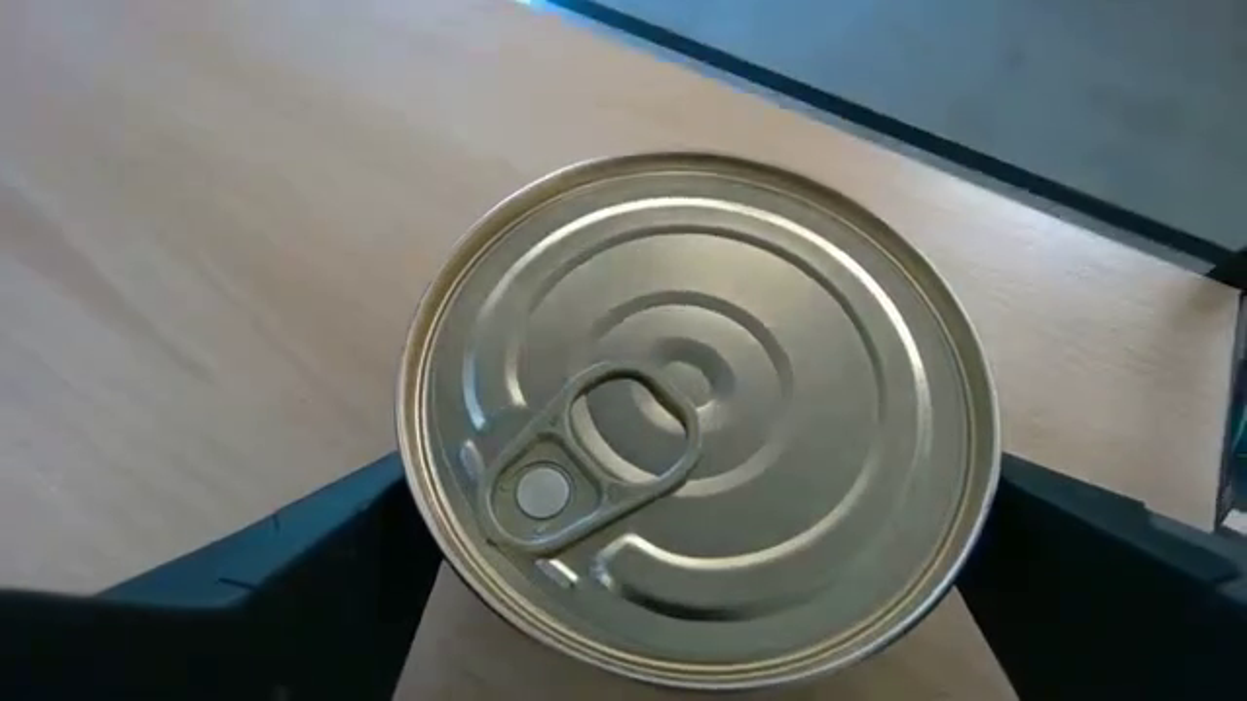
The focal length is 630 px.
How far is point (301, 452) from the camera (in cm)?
13.2
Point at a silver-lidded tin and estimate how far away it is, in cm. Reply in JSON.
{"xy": [698, 400], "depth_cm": 9.1}
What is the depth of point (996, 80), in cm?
157.7
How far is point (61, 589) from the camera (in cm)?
11.9
